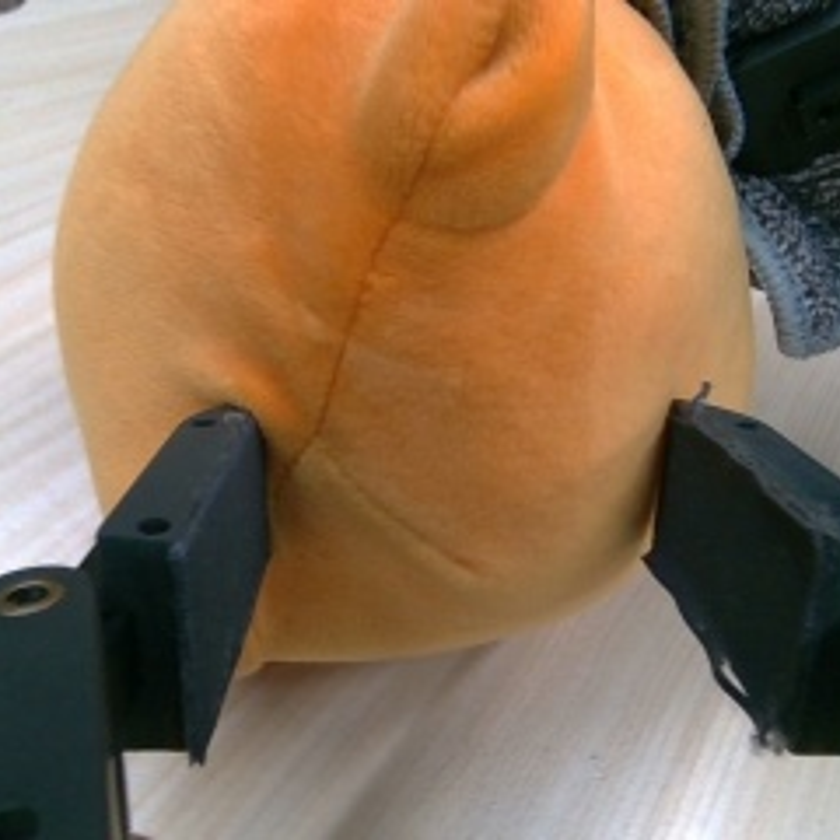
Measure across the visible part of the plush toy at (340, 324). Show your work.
True span ≈ 9.1 cm
Edge pixels: (63, 353), (746, 282)
Span in pixels = √((746 - 63)² + (353 - 282)²) = 687 px
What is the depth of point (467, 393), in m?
0.082
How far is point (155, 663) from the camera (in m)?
0.070
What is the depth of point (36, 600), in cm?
6.6
